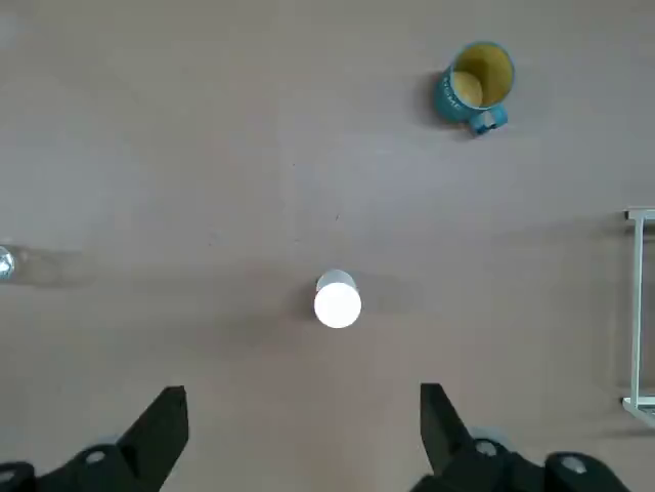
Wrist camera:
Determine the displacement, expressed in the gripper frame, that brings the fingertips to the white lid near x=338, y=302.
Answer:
0.018 meters right, then 0.046 meters down, then 0.307 meters forward
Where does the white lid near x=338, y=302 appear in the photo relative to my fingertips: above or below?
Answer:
above
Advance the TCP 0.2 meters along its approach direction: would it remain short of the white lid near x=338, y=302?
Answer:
yes
